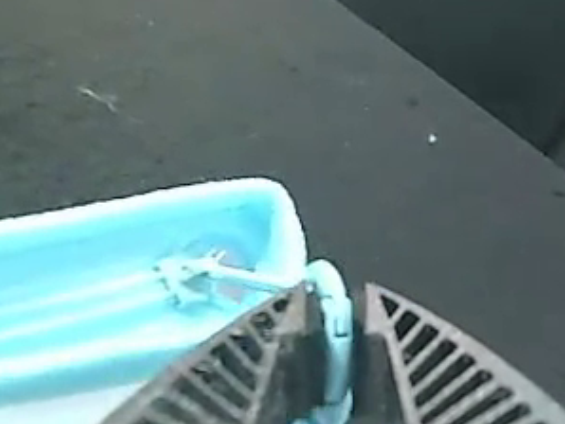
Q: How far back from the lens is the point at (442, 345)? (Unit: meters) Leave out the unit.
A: 0.12
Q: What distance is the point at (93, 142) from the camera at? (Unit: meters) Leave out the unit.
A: 0.42
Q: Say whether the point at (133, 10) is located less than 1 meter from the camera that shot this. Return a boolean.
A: true
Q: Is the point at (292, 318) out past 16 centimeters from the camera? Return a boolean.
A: false
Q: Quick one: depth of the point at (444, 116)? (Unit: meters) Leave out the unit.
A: 0.49
